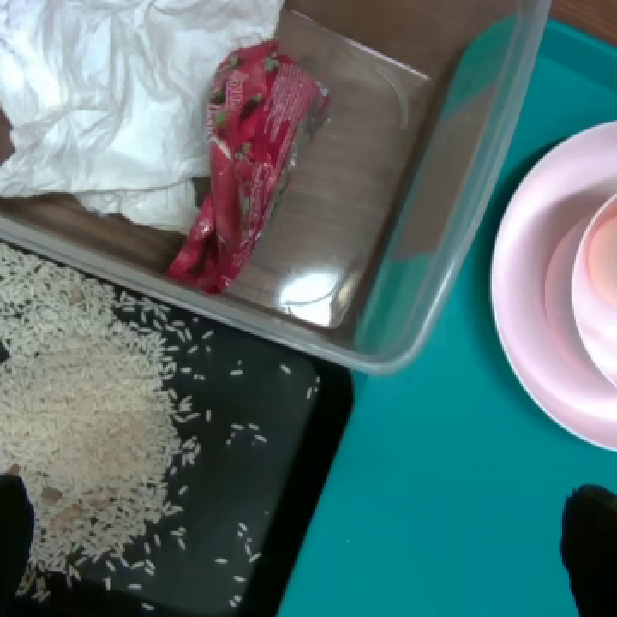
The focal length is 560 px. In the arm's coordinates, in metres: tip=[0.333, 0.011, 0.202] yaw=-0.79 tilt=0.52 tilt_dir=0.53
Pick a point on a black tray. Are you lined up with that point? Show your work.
Black tray: pixel (295, 427)
Spot straight below the gripper: (244, 389)
Offset right in the picture ~ 0.028 m
Offset up in the picture ~ -0.021 m
Picture right, in the arm's axes = (cos(yaw), sin(yaw)) = (cos(-0.79), sin(-0.79)) = (0.704, -0.710)
Picture up, in the arm's axes = (-sin(yaw), cos(yaw)) = (0.710, 0.704)
Move = offset right * picture right + offset up * picture up = 0.028 * (0.704, -0.710) + (-0.021) * (0.710, 0.704) = (0.005, -0.035) m
New position = tip + move = (0.333, 0.011) + (0.005, -0.035) = (0.338, -0.024) m
Length of the move = sqrt(0.005**2 + (-0.035)**2) = 0.035 m
Lined up (within 0.02 m)? 0.035 >= 0.02, so no
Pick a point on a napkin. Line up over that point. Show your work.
Napkin: pixel (110, 86)
Spot straight below the gripper: (244, 389)
Offset right in the picture ~ -0.066 m
Offset up in the picture ~ 0.145 m
Picture right, in the arm's axes = (cos(yaw), sin(yaw)) = (cos(-0.79), sin(-0.79)) = (0.704, -0.710)
Picture up, in the arm's axes = (-sin(yaw), cos(yaw)) = (0.710, 0.704)
Move = offset right * picture right + offset up * picture up = -0.066 * (0.704, -0.710) + 0.145 * (0.710, 0.704) = (0.056, 0.149) m
New position = tip + move = (0.333, 0.011) + (0.056, 0.149) = (0.389, 0.160) m
Length of the move = sqrt(0.056**2 + 0.149**2) = 0.159 m
Already lined up (within 0.02 m)? 0.159 >= 0.02, so no
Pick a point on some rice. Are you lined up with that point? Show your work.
Rice: pixel (5, 412)
Spot straight below the gripper: (244, 389)
Offset right in the picture ~ -0.122 m
Offset up in the picture ~ -0.011 m
Picture right, in the arm's axes = (cos(yaw), sin(yaw)) = (cos(-0.79), sin(-0.79)) = (0.704, -0.710)
Picture up, in the arm's axes = (-sin(yaw), cos(yaw)) = (0.710, 0.704)
Move = offset right * picture right + offset up * picture up = -0.122 * (0.704, -0.710) + (-0.011) * (0.710, 0.704) = (-0.094, 0.079) m
New position = tip + move = (0.333, 0.011) + (-0.094, 0.079) = (0.239, 0.090) m
Length of the move = sqrt((-0.094)**2 + 0.079**2) = 0.123 m
Lined up (within 0.02 m)? 0.123 >= 0.02, so no
